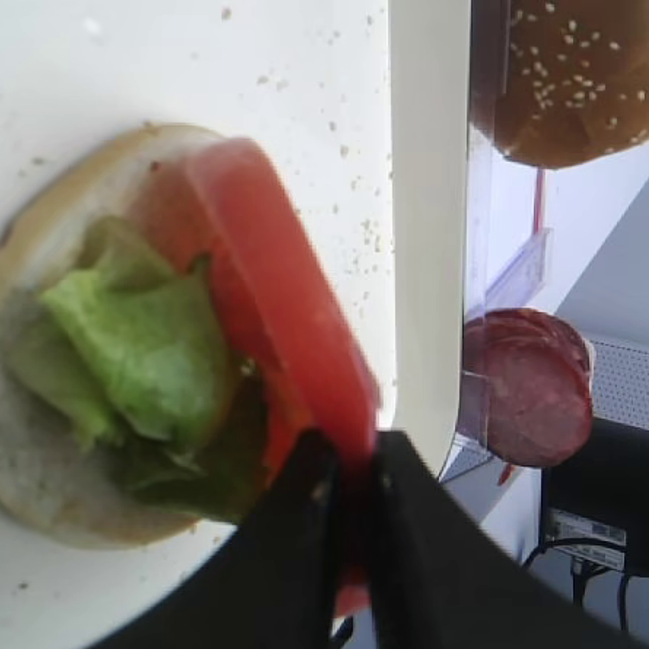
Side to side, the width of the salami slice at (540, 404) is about 1.6in.
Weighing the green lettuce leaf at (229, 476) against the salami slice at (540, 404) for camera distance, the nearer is the green lettuce leaf.
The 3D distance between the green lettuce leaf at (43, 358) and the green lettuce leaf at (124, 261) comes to 0.8in.
